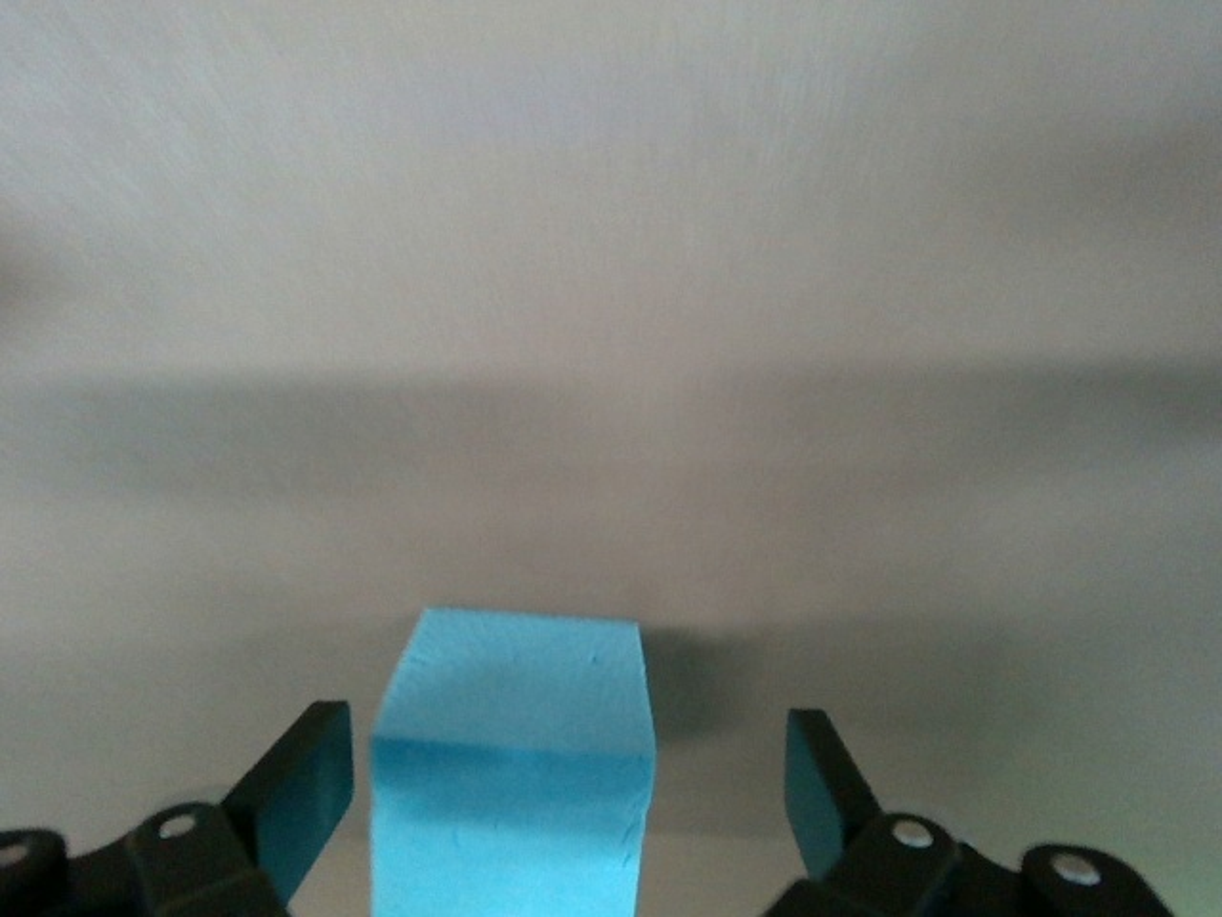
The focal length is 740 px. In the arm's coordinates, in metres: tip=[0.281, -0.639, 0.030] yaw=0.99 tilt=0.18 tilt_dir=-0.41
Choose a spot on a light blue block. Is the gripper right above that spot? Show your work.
Light blue block: at (516, 753)
Going straight down, the gripper lands at: (570, 746)
Offset right in the picture: about -0.010 m
Offset up in the picture: about 0.010 m
Picture right, in the arm's axes = (cos(yaw), sin(yaw)) = (cos(0.99), sin(0.99)) = (0.549, 0.836)
Picture up, in the arm's axes = (-sin(yaw), cos(yaw)) = (-0.836, 0.549)
Move = offset right * picture right + offset up * picture up = -0.010 * (0.549, 0.836) + 0.010 * (-0.836, 0.549) = (-0.014, -0.003) m
New position = tip + move = (0.281, -0.639) + (-0.014, -0.003) = (0.267, -0.642) m
Length of the move = sqrt((-0.014)^2 + (-0.003)^2) = 0.014 m
Lined up (within 0.02 m)? 0.014 < 0.02, so yes
